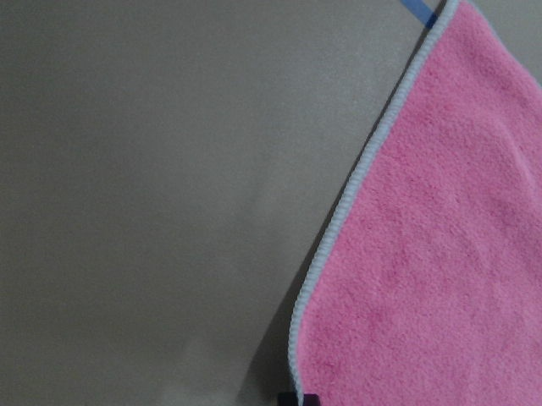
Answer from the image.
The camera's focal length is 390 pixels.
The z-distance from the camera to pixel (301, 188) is 6.9in.
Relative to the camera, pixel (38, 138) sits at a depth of 5.4in.
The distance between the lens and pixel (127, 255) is 5.8in.
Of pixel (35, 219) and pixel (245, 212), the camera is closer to pixel (35, 219).
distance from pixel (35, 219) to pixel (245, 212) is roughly 3.0in
